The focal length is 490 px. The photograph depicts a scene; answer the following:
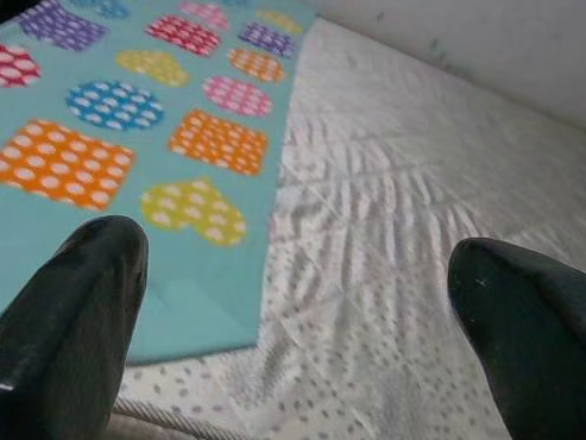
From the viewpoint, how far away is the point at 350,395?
1.513 ft

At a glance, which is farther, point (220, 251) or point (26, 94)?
point (26, 94)

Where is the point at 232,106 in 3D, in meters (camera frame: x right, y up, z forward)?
(-0.102, 0.192, 0.817)

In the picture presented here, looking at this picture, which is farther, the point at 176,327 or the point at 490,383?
the point at 176,327

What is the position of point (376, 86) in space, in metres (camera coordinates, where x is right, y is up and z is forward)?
(0.196, 0.315, 1.152)

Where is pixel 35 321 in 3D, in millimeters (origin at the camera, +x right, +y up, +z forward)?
(-33, -13, 61)

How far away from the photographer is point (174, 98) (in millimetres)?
767

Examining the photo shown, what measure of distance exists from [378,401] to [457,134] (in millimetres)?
785

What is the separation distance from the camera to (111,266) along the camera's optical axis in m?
0.08

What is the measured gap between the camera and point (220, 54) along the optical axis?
3.136 feet

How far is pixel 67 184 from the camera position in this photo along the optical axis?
1.733 feet

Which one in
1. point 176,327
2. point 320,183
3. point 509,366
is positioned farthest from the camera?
point 320,183

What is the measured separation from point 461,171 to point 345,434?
660mm

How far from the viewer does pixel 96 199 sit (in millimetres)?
527

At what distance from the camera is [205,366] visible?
426 millimetres

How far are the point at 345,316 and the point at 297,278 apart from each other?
0.07m

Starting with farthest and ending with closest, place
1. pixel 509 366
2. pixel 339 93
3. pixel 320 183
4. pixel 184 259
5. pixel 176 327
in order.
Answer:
pixel 339 93 > pixel 320 183 > pixel 184 259 > pixel 176 327 > pixel 509 366

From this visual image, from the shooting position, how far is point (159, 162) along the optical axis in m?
0.62

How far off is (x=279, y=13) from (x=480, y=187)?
0.70m

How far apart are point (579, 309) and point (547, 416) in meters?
0.02

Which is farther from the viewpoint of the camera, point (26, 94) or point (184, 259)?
point (26, 94)

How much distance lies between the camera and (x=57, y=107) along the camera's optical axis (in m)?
0.63

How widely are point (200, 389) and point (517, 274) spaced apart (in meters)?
0.37
